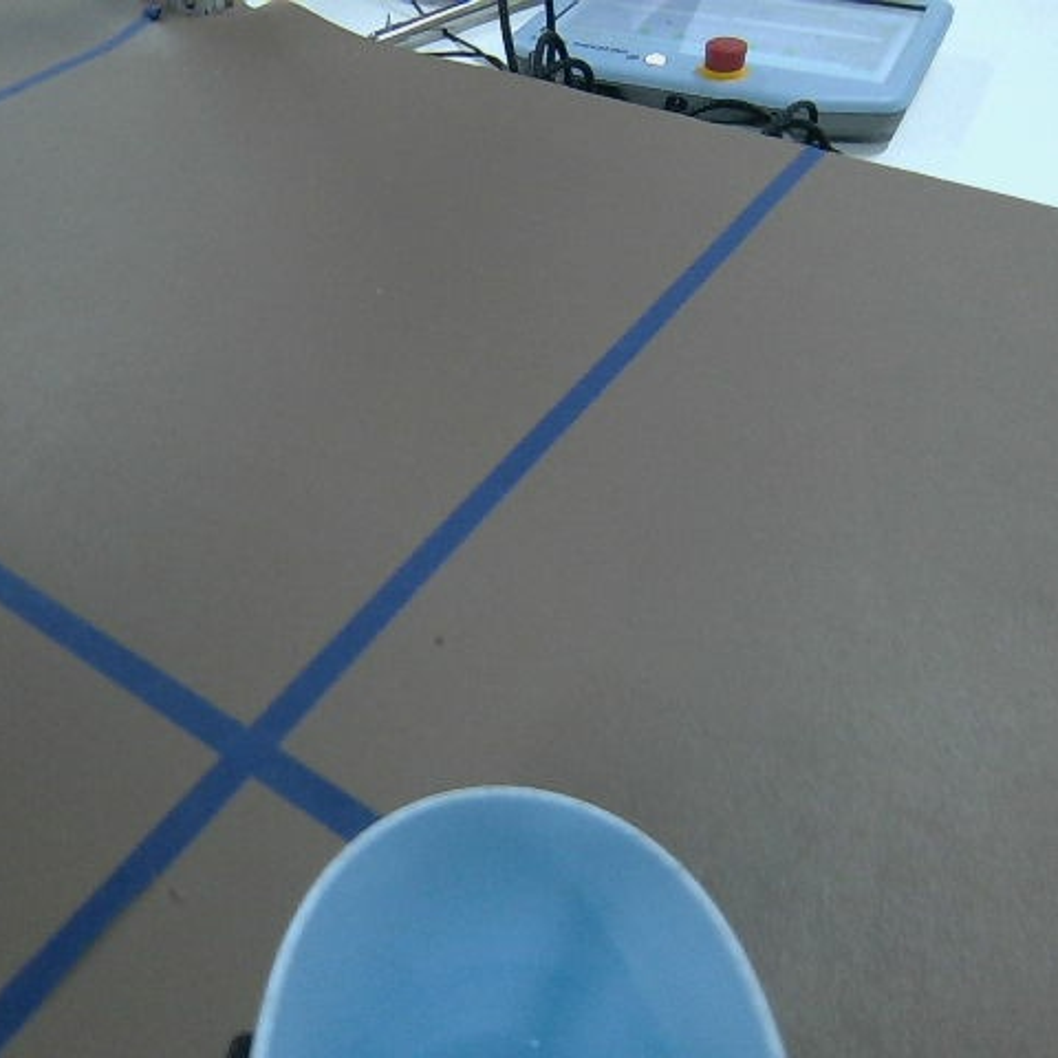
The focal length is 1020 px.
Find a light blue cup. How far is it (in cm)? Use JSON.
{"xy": [497, 920], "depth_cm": 17.5}
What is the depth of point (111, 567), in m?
0.311
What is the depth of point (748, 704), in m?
0.268
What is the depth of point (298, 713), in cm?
27.1
